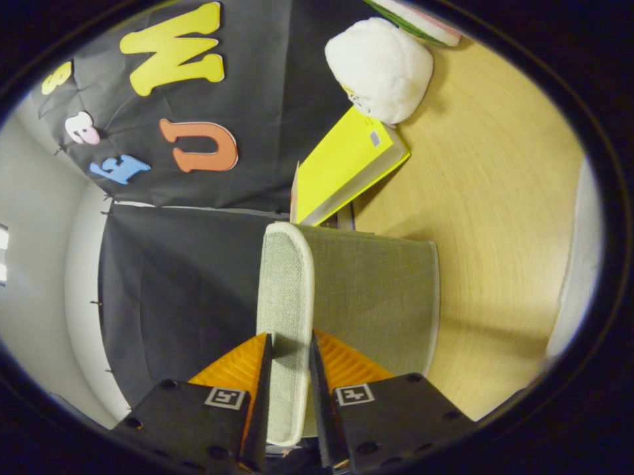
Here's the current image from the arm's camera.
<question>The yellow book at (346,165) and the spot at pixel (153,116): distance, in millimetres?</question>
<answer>Roughly 677 mm</answer>
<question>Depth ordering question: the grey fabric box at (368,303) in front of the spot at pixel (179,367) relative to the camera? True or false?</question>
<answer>True</answer>
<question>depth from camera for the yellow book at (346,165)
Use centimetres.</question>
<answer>Roughly 31.4 cm</answer>
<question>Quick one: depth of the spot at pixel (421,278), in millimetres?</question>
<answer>Roughly 176 mm</answer>
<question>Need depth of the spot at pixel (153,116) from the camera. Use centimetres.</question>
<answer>Roughly 42.8 cm</answer>
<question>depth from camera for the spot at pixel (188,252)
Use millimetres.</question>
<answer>Roughly 909 mm</answer>
